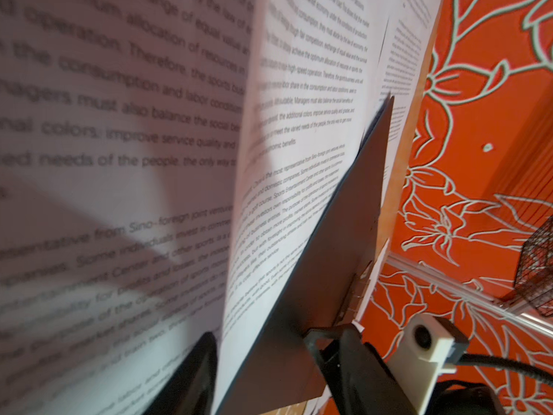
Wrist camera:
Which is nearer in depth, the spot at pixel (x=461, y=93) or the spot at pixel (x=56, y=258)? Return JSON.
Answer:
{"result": "spot at pixel (x=56, y=258)"}
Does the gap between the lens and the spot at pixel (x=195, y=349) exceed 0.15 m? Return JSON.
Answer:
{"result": false}
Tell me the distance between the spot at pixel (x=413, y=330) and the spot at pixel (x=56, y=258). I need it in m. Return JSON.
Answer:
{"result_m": 0.292}
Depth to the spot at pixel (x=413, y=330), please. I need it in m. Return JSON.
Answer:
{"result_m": 0.253}
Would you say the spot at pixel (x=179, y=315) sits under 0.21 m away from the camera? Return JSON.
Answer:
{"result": true}
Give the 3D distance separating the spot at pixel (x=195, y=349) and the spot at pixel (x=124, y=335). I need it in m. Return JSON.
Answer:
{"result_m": 0.025}
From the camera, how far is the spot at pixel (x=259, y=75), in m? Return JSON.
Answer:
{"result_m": 0.098}
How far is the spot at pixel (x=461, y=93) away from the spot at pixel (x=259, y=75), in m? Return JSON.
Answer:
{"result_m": 0.505}
